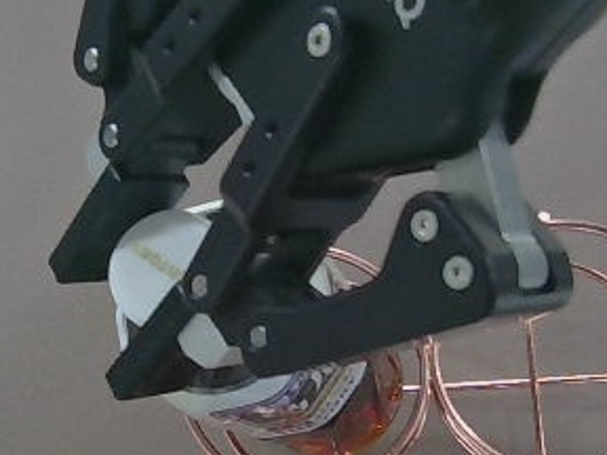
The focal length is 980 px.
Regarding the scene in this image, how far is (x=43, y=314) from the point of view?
47.1 centimetres

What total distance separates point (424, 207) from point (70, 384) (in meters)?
0.337

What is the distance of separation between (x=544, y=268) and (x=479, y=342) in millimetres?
302

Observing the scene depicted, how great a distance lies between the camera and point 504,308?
0.508 ft

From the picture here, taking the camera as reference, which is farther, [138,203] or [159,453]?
[159,453]

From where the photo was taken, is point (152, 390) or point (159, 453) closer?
point (152, 390)

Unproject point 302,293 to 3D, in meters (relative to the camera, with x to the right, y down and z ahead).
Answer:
(0.000, 0.013, 0.192)

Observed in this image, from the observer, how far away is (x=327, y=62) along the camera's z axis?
0.174 metres

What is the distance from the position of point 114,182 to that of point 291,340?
0.075m

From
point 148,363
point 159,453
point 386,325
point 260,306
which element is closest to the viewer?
point 386,325

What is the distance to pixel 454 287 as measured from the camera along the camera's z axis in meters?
0.156

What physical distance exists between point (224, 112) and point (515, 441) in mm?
280

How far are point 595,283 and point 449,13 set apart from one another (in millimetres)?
326

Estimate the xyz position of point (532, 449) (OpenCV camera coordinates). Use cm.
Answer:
(10.2, 10.0, 43.9)

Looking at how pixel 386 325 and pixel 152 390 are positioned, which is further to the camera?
pixel 152 390

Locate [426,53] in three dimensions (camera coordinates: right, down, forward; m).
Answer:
(0.020, -0.029, 0.165)

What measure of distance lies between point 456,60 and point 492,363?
310mm

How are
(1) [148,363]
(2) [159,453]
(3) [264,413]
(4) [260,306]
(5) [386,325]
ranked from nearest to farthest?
(5) [386,325] < (4) [260,306] < (1) [148,363] < (3) [264,413] < (2) [159,453]

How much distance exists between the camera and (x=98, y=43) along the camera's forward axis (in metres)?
0.224

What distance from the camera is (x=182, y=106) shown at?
0.213 m

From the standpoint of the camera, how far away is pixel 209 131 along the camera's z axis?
22.1cm

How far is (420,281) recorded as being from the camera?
161mm

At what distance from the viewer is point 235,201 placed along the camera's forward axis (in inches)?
7.37
